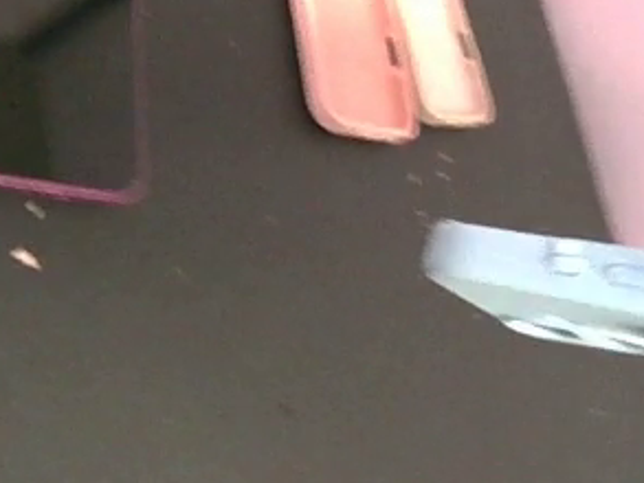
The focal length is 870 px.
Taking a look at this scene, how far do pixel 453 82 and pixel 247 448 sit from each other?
0.284m

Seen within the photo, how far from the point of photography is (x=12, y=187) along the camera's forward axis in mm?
287

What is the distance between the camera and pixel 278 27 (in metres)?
0.422

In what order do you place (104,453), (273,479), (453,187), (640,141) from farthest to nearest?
(640,141)
(453,187)
(273,479)
(104,453)

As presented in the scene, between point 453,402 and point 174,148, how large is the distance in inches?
7.97

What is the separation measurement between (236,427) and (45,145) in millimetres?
129

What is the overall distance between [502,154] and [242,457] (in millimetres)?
304

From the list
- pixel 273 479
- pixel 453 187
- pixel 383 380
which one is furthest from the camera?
pixel 453 187

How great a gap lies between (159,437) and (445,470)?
0.568ft

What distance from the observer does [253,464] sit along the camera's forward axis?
344 millimetres

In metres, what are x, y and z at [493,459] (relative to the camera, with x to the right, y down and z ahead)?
(0.090, 0.114, 0.468)

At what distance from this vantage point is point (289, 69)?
42.1cm

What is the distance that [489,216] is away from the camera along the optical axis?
533mm

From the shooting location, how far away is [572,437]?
538 mm

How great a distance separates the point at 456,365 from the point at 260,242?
14.6 cm

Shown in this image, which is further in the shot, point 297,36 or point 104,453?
point 297,36

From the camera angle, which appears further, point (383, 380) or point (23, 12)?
point (383, 380)

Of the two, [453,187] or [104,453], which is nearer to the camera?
[104,453]

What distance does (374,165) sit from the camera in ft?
1.491

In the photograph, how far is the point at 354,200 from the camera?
435mm

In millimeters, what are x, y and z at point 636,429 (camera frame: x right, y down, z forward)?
(216, 128, 611)

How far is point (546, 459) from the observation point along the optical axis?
1.671ft

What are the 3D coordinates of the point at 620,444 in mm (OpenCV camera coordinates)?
(196, 132, 586)
